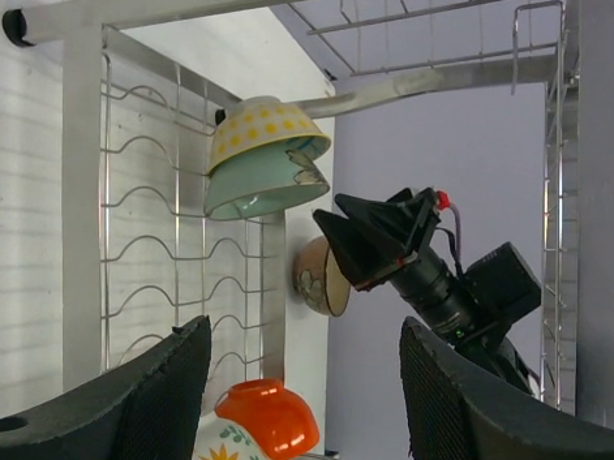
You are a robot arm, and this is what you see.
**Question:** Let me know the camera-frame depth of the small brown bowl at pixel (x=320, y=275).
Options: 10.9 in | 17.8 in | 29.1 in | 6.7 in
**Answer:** 29.1 in

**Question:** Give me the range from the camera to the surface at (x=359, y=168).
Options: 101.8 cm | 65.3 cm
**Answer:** 101.8 cm

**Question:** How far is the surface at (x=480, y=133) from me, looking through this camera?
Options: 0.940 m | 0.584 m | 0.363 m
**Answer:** 0.940 m

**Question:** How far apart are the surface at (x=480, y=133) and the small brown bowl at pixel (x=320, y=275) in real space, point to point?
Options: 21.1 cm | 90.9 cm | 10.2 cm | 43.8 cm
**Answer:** 43.8 cm

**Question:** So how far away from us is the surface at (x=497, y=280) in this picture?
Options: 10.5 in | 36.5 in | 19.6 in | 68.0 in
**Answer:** 19.6 in

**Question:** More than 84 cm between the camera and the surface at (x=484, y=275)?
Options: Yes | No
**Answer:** No

